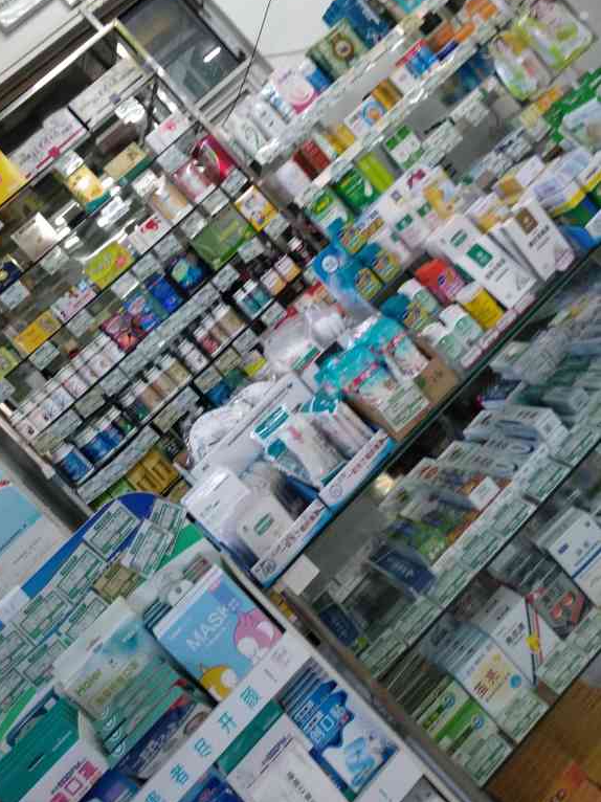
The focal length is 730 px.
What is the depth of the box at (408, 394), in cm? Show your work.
Endpoints: (369, 420), (436, 355)
True span ≈ 17.5 cm
Apparent span = sqrt((436 - 369)^2 + (420 - 355)^2) = 93 px
Distance = focal length * true span / apparent span = 730 * 17.5 / 93 = 137.4 cm
